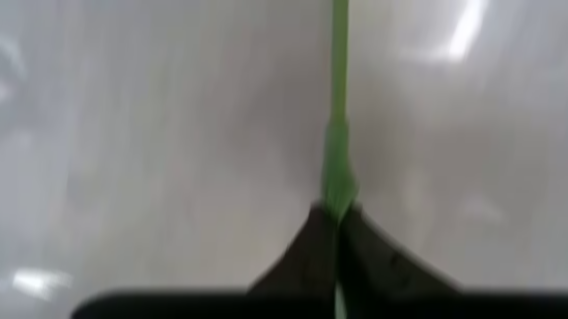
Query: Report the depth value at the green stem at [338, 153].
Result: 4.4 in
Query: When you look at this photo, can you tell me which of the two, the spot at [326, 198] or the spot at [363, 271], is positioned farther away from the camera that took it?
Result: the spot at [326, 198]
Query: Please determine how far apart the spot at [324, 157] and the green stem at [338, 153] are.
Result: 0.2 in
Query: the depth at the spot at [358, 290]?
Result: 2.8 in
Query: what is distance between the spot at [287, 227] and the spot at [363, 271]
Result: 2.1 in
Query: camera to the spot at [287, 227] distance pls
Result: 4.7 in
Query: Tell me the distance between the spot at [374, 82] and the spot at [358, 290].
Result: 2.4 in
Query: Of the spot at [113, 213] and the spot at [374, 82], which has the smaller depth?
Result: the spot at [374, 82]
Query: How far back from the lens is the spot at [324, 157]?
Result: 4.5 in
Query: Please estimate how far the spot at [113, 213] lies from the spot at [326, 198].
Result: 3.1 in
